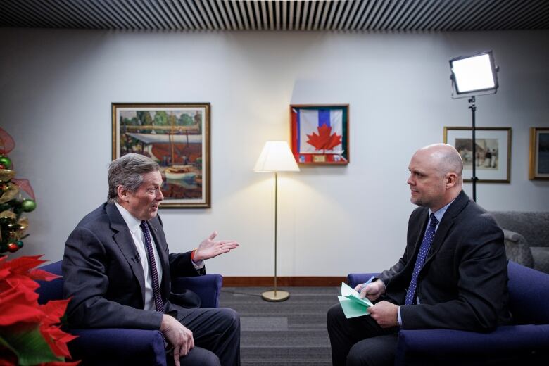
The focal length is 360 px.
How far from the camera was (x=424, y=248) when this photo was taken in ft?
5.69

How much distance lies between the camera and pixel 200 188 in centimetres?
390

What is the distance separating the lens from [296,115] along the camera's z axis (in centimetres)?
386

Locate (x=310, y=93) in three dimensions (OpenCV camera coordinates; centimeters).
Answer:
(39, -97, 388)

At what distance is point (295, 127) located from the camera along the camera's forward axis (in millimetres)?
3861

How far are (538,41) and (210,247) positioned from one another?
13.8ft

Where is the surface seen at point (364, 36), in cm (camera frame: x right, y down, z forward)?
(98, -159, 389)

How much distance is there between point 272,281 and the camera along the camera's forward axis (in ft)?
12.9

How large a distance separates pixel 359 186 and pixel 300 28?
1815 millimetres

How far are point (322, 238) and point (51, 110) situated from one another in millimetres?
3261

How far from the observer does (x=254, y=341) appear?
2689mm

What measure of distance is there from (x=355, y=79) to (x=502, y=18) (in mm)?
1540

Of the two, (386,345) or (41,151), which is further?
(41,151)

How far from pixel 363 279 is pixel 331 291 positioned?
1.87 metres

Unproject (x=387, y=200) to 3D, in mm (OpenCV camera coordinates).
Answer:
(1247, 198, 3939)

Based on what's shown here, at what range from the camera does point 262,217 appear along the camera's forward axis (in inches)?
155

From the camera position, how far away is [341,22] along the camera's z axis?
3.68 meters

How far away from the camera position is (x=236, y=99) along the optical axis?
12.7ft

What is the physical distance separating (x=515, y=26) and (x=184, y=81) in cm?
358

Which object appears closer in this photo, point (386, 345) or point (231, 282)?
point (386, 345)
